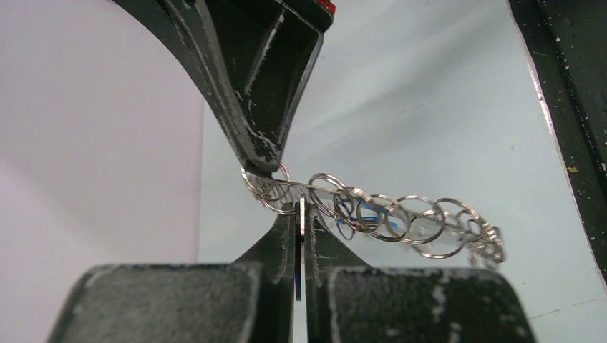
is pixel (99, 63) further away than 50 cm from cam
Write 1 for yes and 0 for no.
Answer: 1
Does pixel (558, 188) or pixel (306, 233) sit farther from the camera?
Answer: pixel (558, 188)
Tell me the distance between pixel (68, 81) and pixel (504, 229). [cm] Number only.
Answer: 81.1
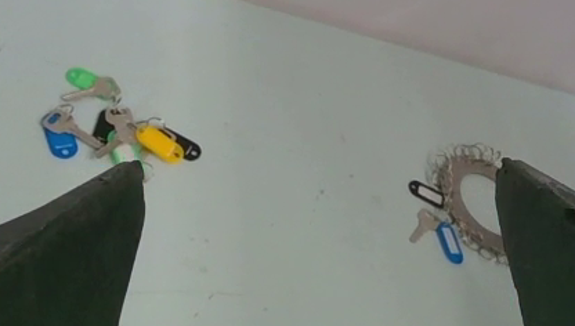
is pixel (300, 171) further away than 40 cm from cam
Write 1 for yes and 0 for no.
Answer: 1
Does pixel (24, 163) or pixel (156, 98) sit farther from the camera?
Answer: pixel (156, 98)
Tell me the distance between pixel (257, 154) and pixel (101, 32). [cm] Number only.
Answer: 20.7
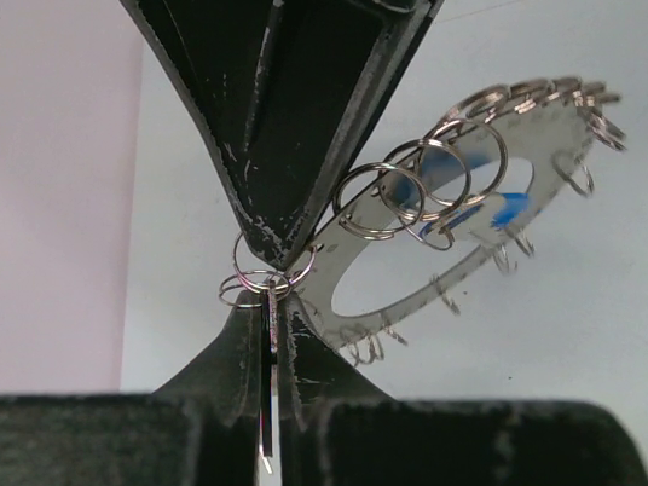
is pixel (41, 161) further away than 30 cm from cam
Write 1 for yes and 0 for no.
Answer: 1
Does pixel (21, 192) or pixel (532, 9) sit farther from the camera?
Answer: pixel (21, 192)
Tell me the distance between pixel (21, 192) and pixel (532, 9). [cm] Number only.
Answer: 56.9
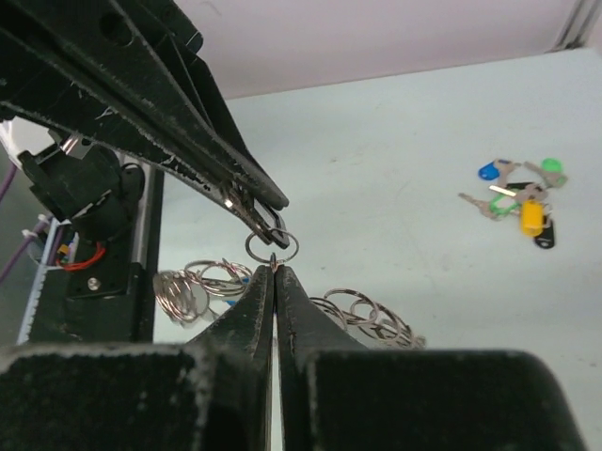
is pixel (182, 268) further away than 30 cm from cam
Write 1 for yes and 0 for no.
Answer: 1
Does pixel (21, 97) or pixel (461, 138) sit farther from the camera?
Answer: pixel (461, 138)
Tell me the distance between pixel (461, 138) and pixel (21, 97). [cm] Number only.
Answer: 56.8
